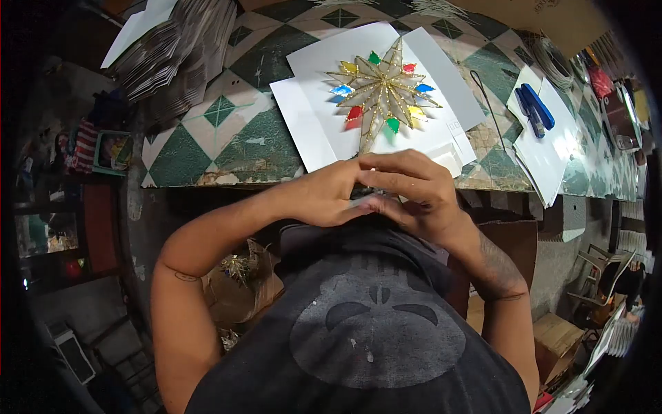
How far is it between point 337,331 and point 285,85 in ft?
1.284

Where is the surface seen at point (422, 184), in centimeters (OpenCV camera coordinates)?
(8.5, -1.8, 19.9)

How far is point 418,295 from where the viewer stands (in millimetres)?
294

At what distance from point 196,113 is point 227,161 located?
6.69 inches

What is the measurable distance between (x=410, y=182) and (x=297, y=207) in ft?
0.418

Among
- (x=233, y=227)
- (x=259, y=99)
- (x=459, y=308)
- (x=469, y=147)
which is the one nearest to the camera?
(x=233, y=227)

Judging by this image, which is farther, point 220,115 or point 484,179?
point 220,115

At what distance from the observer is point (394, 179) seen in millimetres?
209

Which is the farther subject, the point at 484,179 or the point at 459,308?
the point at 459,308

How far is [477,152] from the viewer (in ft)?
1.052

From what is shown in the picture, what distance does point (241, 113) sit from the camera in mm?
364

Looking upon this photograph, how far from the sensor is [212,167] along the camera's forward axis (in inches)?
14.63

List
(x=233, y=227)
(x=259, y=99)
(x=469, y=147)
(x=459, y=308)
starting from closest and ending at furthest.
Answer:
(x=233, y=227), (x=469, y=147), (x=259, y=99), (x=459, y=308)

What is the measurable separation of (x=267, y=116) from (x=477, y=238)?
40.4cm

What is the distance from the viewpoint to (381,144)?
33.9 cm

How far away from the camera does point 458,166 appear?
1.047 ft

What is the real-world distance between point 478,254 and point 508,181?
0.189m

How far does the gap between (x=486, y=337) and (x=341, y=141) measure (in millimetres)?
416

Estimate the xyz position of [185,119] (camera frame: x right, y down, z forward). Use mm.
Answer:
(-363, -197, 384)

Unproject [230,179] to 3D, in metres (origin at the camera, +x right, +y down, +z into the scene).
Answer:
(-0.202, -0.042, 0.368)

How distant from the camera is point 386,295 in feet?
0.962

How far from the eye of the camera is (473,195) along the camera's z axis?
3.357 feet

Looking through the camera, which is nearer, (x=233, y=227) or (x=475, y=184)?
(x=233, y=227)
